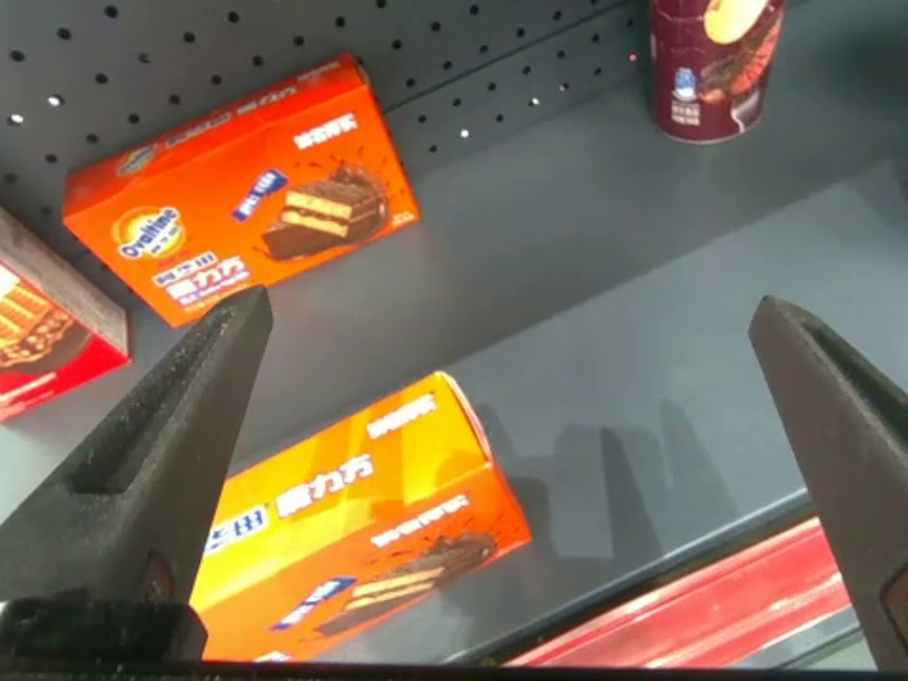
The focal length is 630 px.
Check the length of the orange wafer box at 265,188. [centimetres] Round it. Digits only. 18
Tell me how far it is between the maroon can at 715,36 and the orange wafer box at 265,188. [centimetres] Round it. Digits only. 26
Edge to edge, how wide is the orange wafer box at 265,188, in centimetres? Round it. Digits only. 11
